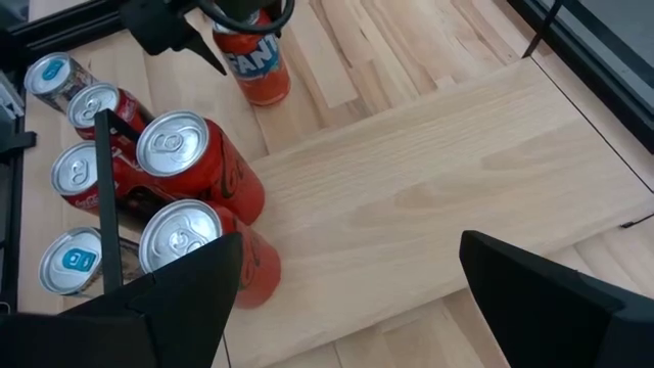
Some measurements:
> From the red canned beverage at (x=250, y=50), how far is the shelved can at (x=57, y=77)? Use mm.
roughly 196 mm
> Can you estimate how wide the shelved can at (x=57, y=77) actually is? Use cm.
roughly 5.2 cm
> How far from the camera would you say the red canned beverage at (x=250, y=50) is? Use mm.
roughly 356 mm
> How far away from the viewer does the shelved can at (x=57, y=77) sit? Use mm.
roughly 334 mm
